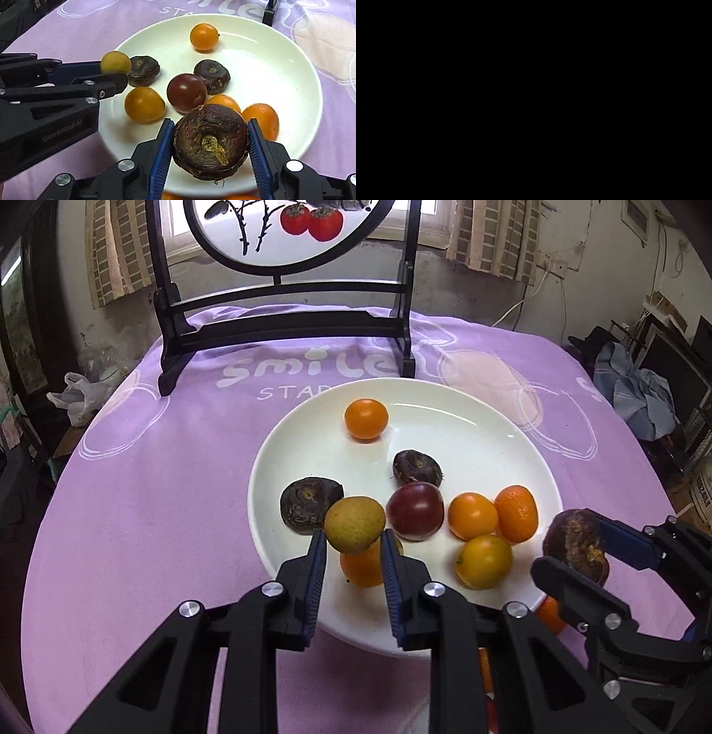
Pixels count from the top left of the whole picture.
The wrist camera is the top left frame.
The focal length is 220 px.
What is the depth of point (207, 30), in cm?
28.9
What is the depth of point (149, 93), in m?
0.211
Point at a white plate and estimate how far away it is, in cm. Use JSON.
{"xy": [281, 61], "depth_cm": 27.6}
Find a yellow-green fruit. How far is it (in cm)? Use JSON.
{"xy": [115, 62], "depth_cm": 17.4}
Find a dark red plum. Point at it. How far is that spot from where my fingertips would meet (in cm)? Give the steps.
Where the fingertips would meet: pixel (212, 129), depth ≈ 12.9 cm
Dark red plum: pixel (187, 92), depth ≈ 21.2 cm
Forward = object depth − fingertip depth = 21.2 − 12.9 = 8.3 cm
Right of the fingertips ≈ -2.4 cm
Down from the fingertips ≈ -1.3 cm
Distance = √(forward² + right² + down²) = √(8.3² + (-2.4)² + (-1.3)²) = 8.7 cm
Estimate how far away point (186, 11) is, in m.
0.376
